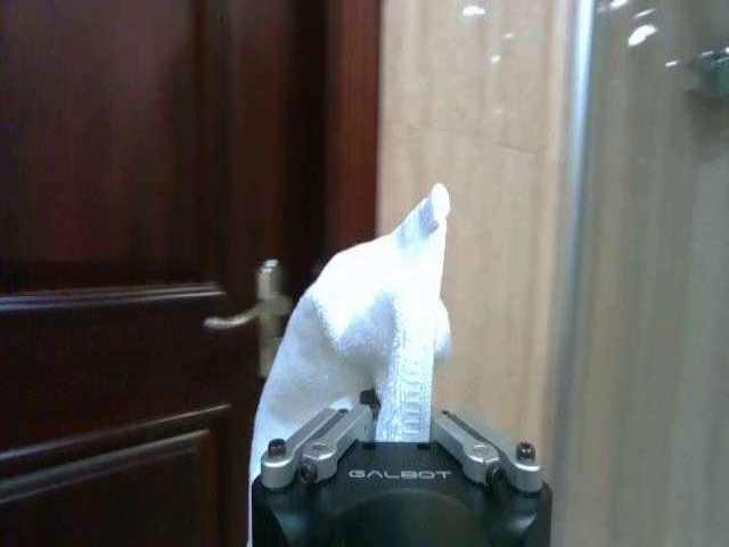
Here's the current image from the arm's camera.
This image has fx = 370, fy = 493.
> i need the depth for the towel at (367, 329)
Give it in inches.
about 7.0in
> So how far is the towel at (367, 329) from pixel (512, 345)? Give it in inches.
about 25.9in
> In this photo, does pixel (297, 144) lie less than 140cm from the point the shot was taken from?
yep
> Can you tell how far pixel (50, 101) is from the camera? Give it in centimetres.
about 42.8cm
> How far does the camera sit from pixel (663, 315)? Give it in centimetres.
about 119.0cm
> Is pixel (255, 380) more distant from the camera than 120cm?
nope
